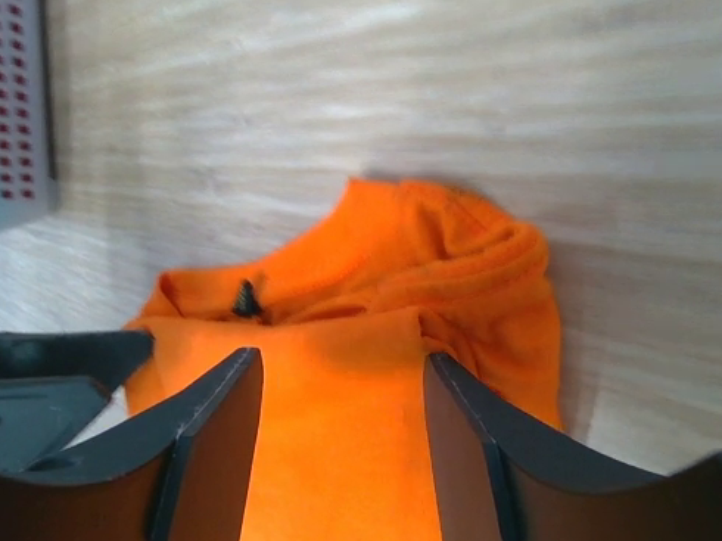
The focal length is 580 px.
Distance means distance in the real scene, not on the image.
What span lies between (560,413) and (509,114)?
80 mm

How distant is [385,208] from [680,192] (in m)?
0.080

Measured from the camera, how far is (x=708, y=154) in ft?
0.405

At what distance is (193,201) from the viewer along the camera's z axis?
273mm

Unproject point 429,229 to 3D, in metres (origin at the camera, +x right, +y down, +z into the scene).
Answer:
(0.019, -0.012, 0.165)

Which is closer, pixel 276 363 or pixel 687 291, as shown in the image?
pixel 687 291

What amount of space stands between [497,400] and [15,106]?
1.241 ft

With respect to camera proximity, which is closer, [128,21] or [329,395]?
[329,395]

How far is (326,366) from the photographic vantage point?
0.183 meters

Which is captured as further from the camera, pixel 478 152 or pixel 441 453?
pixel 478 152

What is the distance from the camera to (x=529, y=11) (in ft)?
0.486

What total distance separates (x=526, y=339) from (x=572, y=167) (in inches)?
1.75

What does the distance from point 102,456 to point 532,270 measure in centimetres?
10.8

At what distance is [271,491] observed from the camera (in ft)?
0.686

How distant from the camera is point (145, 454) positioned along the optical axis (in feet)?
0.249

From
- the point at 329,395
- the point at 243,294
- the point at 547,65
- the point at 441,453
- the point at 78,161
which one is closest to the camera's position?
the point at 441,453

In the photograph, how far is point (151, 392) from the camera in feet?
0.903

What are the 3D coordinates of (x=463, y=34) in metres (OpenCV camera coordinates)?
(0.028, -0.065, 0.163)

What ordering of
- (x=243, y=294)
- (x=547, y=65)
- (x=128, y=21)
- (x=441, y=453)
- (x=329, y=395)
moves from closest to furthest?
1. (x=441, y=453)
2. (x=547, y=65)
3. (x=329, y=395)
4. (x=243, y=294)
5. (x=128, y=21)

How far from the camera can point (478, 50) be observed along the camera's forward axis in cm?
16.0

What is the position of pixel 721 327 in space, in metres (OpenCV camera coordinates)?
(0.078, 0.012, 0.124)

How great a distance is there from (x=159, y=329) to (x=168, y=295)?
0.019 meters

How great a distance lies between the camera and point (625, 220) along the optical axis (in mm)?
136
